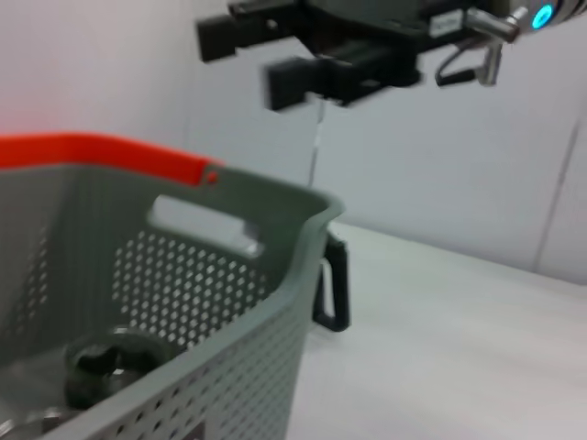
The camera sees the surface at [532, 231] at a depth of 86.2 cm.
The surface at [128, 94] appears at a camera distance of 53.1 cm.
Between the surface at [315, 285] and the surface at [148, 303], the one closer to the camera is the surface at [315, 285].
From the lens, the surface at [254, 390] is about 31.0 cm away.
